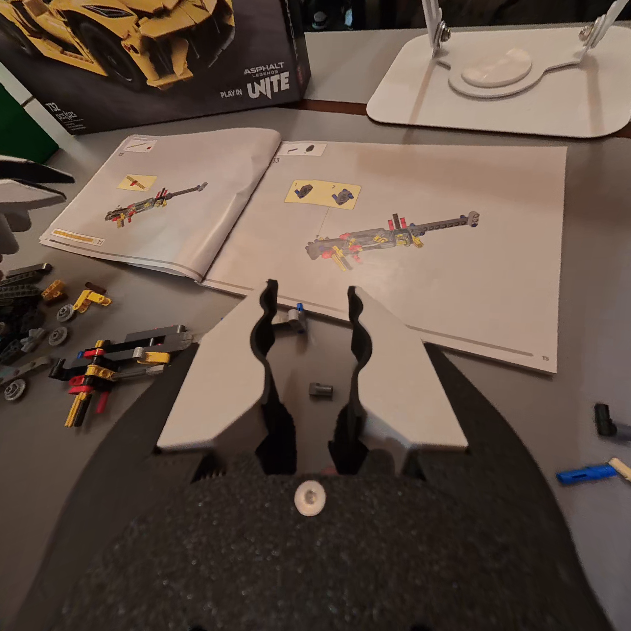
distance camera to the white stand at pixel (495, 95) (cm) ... 25
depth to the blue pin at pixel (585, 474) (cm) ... 13
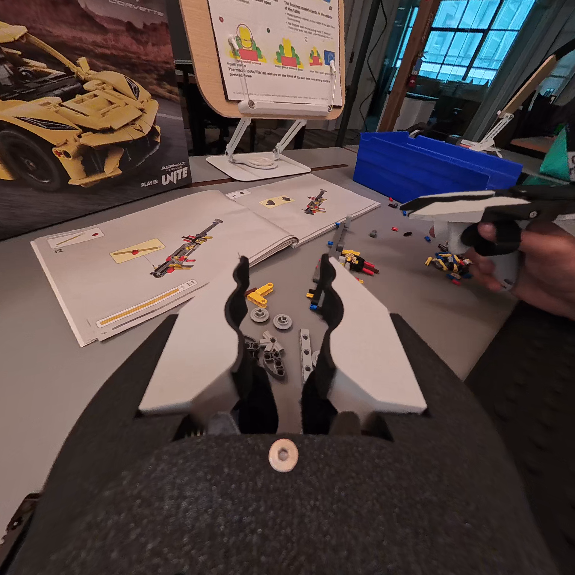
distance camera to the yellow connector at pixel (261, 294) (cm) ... 26
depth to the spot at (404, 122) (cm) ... 441
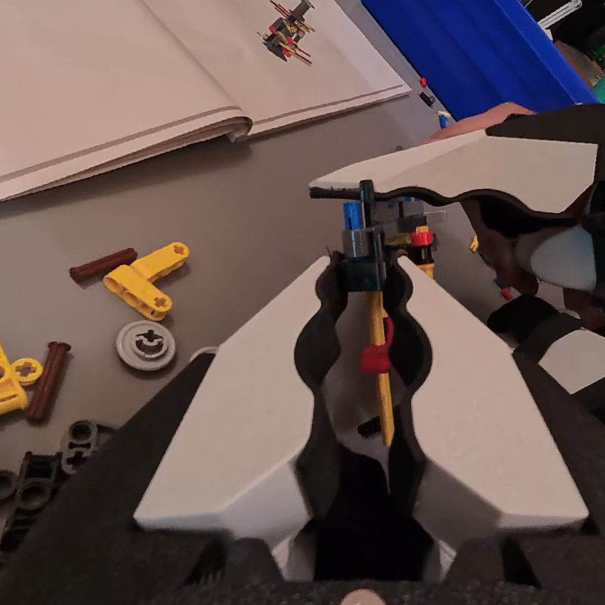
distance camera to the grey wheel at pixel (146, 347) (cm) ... 16
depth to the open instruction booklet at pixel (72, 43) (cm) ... 21
